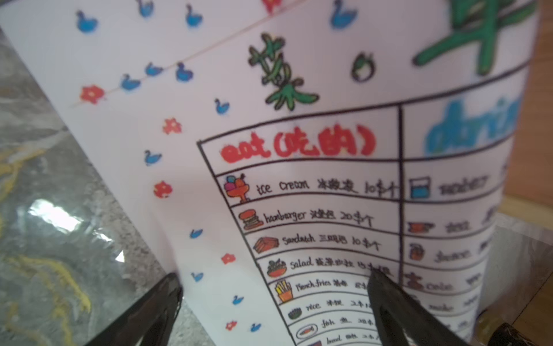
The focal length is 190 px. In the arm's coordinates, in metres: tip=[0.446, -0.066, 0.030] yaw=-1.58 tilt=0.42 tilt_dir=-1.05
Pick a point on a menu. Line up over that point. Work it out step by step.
Menu: at (294, 136)
Spot straight below the gripper: (273, 277)
Error right in the picture ≈ 0.006 m
Error up in the picture ≈ 0.066 m
Picture right, in the arm's axes = (cos(yaw), sin(yaw)) = (cos(-1.58), sin(-1.58)) = (-0.009, -1.000)
Picture up, in the arm's axes = (-sin(yaw), cos(yaw)) = (1.000, -0.009)
Move = error right · picture right + error up · picture up = 0.006 · (-0.009, -1.000) + 0.066 · (1.000, -0.009) = (0.066, -0.007) m
New position = tip + move = (0.446, -0.066) + (0.066, -0.007) = (0.512, -0.073) m
Length of the move = √(0.066² + (-0.007)²) = 0.066 m
Lined up before the move (within 0.02 m)? 0.066 ≥ 0.02, so no
